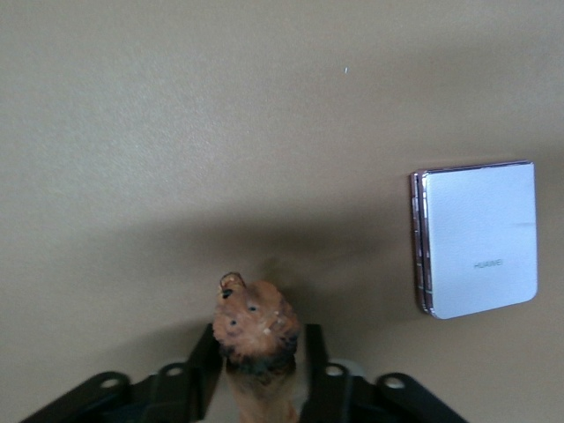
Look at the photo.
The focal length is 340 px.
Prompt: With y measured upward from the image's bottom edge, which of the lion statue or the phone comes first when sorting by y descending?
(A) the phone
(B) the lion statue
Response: (A)

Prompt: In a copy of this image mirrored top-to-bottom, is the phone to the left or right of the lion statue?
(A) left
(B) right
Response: (B)

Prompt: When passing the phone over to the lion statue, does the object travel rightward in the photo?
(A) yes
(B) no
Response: (B)

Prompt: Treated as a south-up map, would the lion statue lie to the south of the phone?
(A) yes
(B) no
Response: (B)

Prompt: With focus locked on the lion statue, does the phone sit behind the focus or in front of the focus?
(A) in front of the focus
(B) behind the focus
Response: (B)

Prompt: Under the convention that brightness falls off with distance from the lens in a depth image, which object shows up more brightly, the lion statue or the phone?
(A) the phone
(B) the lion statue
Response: (B)

